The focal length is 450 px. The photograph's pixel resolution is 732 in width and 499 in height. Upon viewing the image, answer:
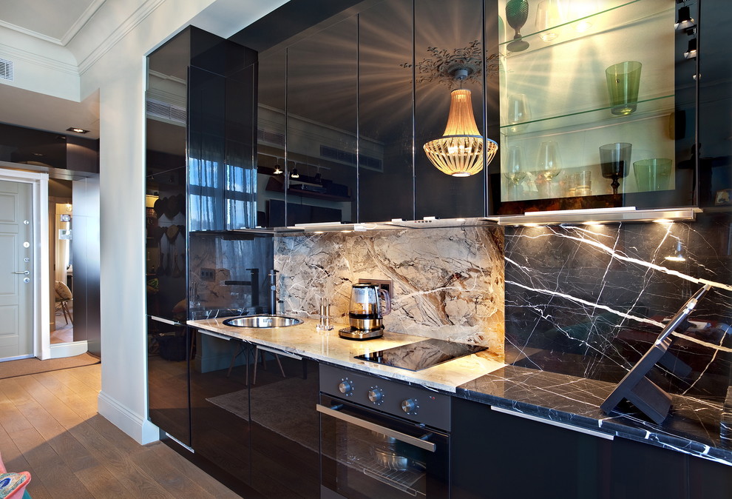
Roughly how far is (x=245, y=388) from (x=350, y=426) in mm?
775

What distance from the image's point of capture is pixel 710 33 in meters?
1.25

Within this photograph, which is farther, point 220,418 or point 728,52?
point 220,418

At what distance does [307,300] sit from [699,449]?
231 centimetres

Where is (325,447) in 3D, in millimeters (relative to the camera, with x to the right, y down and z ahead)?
(-174, 852, 1941)

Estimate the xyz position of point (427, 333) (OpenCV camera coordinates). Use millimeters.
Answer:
(319, 439, 2359)

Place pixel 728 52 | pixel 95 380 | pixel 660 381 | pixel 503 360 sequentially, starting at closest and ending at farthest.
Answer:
pixel 728 52 < pixel 660 381 < pixel 503 360 < pixel 95 380

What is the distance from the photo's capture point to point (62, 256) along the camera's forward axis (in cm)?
594

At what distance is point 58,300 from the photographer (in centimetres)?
598

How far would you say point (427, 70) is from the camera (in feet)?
6.09

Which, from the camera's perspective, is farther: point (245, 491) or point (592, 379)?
point (245, 491)

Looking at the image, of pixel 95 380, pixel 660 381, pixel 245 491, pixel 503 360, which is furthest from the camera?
pixel 95 380

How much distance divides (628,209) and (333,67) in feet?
4.99

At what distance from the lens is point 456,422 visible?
1.51 metres

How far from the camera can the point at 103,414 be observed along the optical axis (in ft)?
12.4

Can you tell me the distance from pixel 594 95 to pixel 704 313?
77 cm

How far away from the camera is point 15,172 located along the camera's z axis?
554cm

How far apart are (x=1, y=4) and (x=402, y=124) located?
10.9ft

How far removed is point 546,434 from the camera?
132 centimetres

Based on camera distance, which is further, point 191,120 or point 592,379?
point 191,120

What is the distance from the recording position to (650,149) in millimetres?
1340

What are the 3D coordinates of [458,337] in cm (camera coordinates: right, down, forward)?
(46, 43, 221)

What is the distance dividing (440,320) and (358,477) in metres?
0.84
